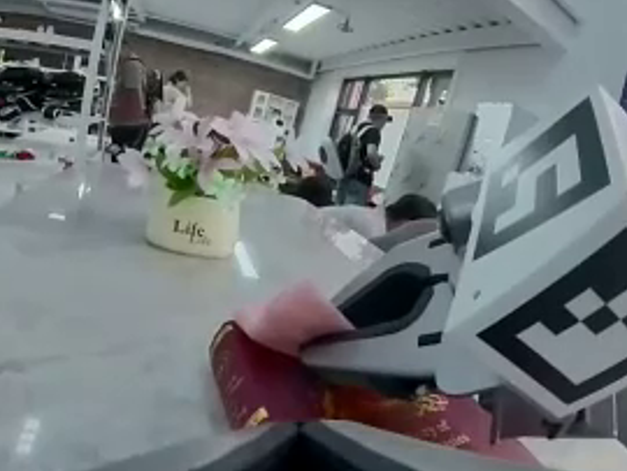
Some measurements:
Side to side, the width of the cloth located at (293, 316) is about 37 mm.
The actual distance between the cloth located at (293, 316) and the book located at (321, 404) is close to 53 mm.
